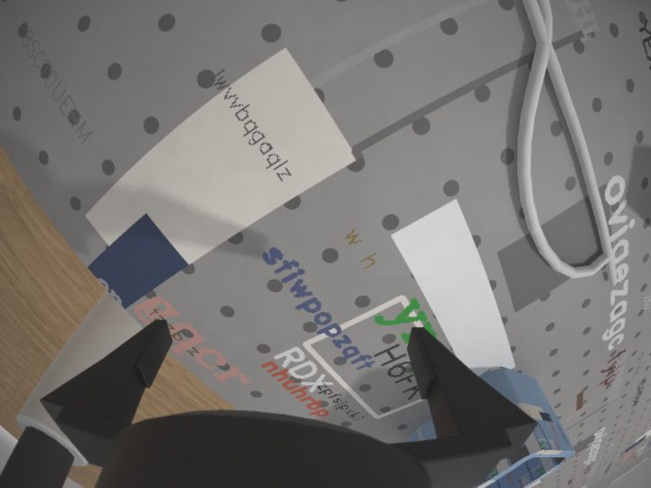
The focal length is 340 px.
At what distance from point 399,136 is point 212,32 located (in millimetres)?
81

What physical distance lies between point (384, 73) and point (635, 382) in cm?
38.6

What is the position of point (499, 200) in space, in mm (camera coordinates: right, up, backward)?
(77, 19, -133)

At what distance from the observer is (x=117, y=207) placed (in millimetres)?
131

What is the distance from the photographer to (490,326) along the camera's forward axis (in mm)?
167

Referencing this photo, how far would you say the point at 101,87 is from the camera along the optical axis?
0.106m

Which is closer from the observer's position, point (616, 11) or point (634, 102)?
point (616, 11)

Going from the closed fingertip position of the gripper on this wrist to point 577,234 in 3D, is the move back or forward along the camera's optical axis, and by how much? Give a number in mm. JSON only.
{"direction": "forward", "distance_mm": 33}

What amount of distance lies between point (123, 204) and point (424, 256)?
13.7cm

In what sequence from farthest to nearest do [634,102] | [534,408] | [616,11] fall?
[534,408] → [634,102] → [616,11]

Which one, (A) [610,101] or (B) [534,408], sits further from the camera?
(B) [534,408]

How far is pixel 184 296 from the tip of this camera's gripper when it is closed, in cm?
7.1

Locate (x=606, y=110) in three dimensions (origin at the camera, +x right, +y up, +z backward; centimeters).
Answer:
(13.4, 6.4, -11.2)

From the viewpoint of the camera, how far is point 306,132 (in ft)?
0.394

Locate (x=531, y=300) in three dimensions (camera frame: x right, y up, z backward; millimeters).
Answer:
(114, -31, -160)

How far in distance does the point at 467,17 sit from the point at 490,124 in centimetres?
4.4

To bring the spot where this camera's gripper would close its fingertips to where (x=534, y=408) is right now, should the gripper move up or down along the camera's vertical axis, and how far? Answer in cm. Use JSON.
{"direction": "down", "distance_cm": 6.8}

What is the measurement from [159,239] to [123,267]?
0.095 ft

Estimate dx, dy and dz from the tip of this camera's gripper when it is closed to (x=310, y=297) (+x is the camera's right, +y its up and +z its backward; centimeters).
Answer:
(0.6, 0.7, -4.5)

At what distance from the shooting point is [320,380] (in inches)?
7.13

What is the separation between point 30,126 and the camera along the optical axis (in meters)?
0.109

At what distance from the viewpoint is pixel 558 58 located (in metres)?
0.103

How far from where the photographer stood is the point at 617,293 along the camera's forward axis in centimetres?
16.3

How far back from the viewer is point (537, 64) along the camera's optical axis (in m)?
0.101

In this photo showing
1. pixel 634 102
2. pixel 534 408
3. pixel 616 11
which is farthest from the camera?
pixel 534 408

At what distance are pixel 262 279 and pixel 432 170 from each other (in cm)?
8.7
